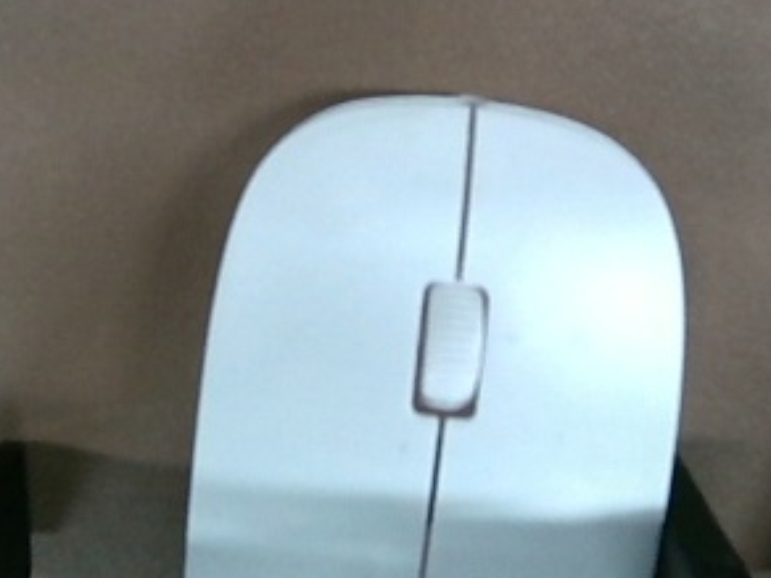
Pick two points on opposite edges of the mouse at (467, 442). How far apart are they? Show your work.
Actual size ≈ 5.2 cm
Edge pixels: (198, 420), (671, 460)
Apparent size = √((671 - 198)² + (460 - 420)²) = 475 px
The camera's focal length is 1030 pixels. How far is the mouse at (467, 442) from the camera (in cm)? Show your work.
Depth = focal length × actual size / apparent size = 1030 × 5.2 / 475 = 11.3 cm
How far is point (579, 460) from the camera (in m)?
0.111
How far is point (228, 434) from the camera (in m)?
0.113
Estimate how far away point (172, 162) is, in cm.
12.8
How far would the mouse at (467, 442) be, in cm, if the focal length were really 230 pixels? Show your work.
Depth = focal length × actual size / apparent size = 230 × 5.2 / 475 = 2.5 cm
